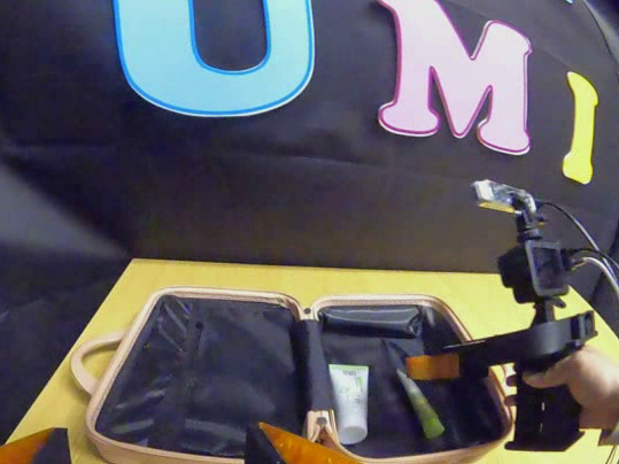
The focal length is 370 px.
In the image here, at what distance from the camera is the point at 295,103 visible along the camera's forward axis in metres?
0.542

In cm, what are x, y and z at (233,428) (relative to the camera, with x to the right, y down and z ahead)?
(-6.4, 23.7, 34.2)

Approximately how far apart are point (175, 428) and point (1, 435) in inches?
18.34

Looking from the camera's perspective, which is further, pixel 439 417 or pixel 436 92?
pixel 436 92

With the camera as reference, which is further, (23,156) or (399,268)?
(399,268)

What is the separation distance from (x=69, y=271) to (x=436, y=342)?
26.00 inches

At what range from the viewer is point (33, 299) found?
55.0cm

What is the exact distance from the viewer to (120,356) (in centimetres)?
38.2

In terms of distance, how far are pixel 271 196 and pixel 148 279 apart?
280 millimetres

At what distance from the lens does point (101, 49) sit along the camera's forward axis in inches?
16.44

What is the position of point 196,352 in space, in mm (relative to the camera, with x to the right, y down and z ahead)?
(-138, 176, 441)

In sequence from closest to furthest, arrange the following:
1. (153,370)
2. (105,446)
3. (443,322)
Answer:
(105,446), (153,370), (443,322)

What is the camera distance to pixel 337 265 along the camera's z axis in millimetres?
716

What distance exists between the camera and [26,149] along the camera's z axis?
0.456 meters

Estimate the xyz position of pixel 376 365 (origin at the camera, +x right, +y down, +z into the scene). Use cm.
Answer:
(10.8, 20.5, 49.6)

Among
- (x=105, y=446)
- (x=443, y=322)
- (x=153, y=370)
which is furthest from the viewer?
(x=443, y=322)

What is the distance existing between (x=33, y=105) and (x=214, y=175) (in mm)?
317

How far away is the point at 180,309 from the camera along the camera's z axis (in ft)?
1.657

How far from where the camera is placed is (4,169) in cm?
45.2

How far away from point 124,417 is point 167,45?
21.64 inches

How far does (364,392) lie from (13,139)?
0.676 meters

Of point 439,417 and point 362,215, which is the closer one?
point 439,417

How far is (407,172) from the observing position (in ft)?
2.121
